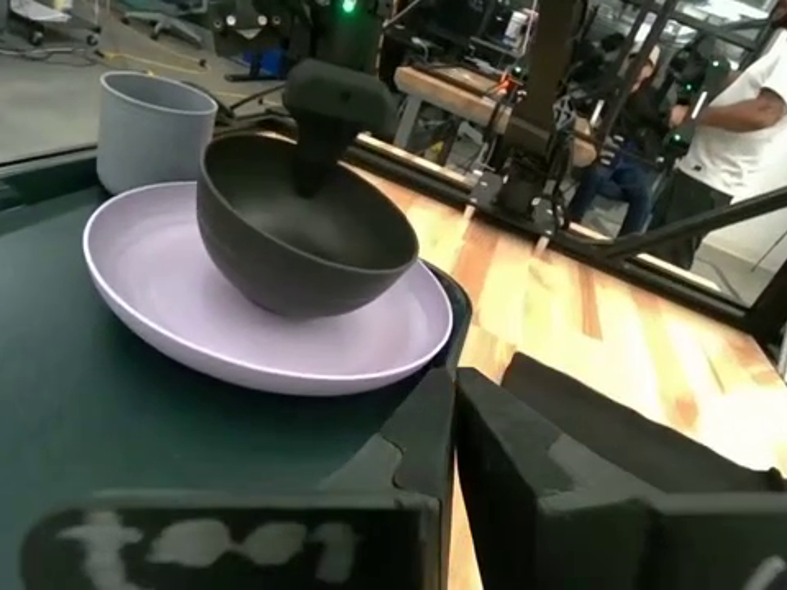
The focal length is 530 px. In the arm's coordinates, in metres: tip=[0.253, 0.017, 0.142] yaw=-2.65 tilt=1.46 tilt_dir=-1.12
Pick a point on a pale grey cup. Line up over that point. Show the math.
Pale grey cup: pixel (154, 127)
Spot straight below the gripper: below the picture
Gap right in the picture ≈ -0.194 m
Gap up in the picture ≈ 0.326 m
Picture right, in the arm's axes = (cos(yaw), sin(yaw)) = (cos(-2.65), sin(-2.65)) = (-0.882, -0.472)
Picture up, in the arm's axes = (-sin(yaw), cos(yaw)) = (0.472, -0.882)
Move = gap right × picture right + gap up × picture up = -0.194 × (-0.882, -0.472) + 0.326 × (0.472, -0.882) = (0.325, -0.196) m
Target = tip + move = (0.253, 0.017) + (0.325, -0.196) = (0.578, -0.179) m
Distance to move = √(0.325² + (-0.196)²) = 0.380 m
Lined up already (within 0.02 m)? 0.380 ≥ 0.02, so no
